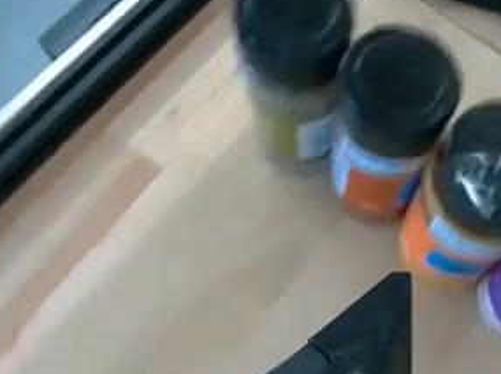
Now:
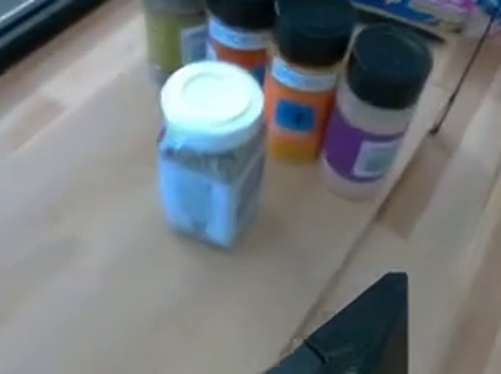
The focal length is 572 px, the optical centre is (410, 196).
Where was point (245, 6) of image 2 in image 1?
[398, 137]
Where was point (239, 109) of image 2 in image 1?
out of view
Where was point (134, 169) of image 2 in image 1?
[241, 302]
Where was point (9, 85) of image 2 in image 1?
[97, 136]
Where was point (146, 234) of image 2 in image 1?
out of view
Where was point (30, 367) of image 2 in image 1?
out of view
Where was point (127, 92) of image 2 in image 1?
[231, 177]
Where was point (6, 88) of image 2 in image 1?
[93, 141]
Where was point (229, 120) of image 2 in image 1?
out of view
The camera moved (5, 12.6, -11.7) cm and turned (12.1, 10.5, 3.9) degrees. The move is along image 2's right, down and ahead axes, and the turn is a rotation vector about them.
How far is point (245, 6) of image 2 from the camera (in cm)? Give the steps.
Match in image 1: (398, 137)
Lens distortion: small
Without the rotation = (398, 137) rotated by (-12.1, -10.5, -3.9) degrees = (291, 263)
Shift in y = 263 - 6 = 257 px
Pixels from centre = 263 - 196 = 67 px
Depth = (focal length * move down - pixels from centre * move ahead) / shift = (572 * 12.6 - 67 * (-11.7)) / 257 = (7207.2 - (-783.9)) / 257 = 7991.1 / 257 = 31.1 cm
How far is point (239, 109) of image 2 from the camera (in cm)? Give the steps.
Match in image 1: out of view, so can't triangulate
Depth ≈ 26.0 cm
